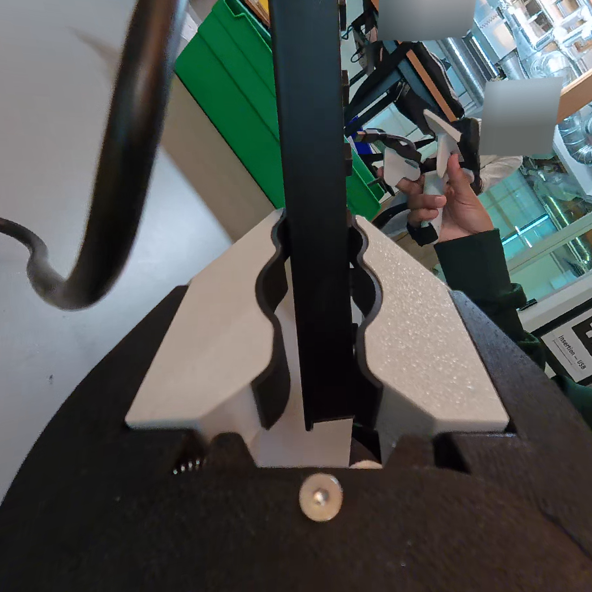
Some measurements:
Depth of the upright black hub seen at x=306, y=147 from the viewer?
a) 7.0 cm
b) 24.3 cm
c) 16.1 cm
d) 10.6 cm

d)

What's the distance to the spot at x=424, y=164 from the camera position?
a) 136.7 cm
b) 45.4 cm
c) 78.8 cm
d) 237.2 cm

b)

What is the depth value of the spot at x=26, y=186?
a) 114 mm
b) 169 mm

b)

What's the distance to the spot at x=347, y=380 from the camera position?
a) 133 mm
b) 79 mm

a)

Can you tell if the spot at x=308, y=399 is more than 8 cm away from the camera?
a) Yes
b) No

a)

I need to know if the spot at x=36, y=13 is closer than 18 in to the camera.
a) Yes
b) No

a)

